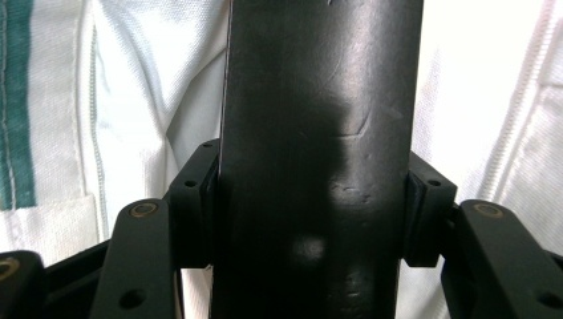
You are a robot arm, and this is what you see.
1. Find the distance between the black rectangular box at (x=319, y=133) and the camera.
80 millimeters.
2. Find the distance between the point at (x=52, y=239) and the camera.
111 millimeters.
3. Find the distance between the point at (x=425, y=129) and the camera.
119 millimeters.
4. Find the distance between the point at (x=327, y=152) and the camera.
80 millimeters.
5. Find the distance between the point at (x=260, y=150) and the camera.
81 millimeters.
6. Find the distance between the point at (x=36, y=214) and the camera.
108 millimeters.
